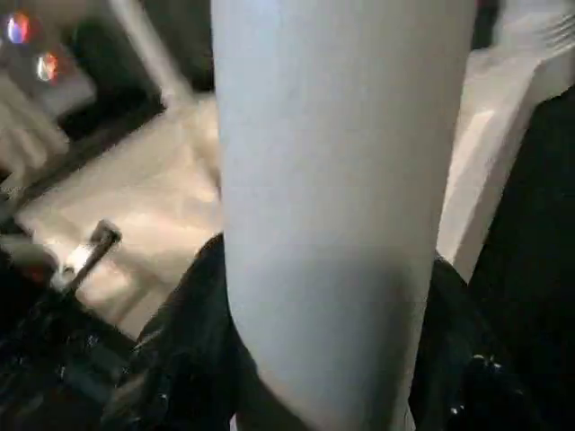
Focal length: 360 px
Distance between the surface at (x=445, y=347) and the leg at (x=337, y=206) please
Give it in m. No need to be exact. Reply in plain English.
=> The real-world distance between the surface at (x=445, y=347) and the leg at (x=337, y=206) is approximately 0.04m.
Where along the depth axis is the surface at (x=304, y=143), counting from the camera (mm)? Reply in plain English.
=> The distance between the lens and the surface at (x=304, y=143) is 51mm.
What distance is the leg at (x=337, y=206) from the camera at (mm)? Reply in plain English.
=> The camera is separated from the leg at (x=337, y=206) by 54mm.
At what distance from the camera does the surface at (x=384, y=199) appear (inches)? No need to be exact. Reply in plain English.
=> In camera coordinates, the surface at (x=384, y=199) has a depth of 2in.
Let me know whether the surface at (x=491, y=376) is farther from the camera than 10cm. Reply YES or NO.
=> NO
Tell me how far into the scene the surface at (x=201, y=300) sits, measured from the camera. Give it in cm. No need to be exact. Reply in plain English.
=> Measured from the camera, the surface at (x=201, y=300) is 7cm away.
